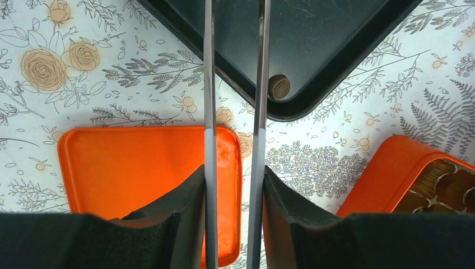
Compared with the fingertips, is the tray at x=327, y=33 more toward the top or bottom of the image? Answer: top
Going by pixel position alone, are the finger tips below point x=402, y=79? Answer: yes
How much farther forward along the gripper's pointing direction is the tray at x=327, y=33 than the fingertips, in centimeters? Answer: 14.7 centimeters
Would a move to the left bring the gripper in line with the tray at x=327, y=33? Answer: no
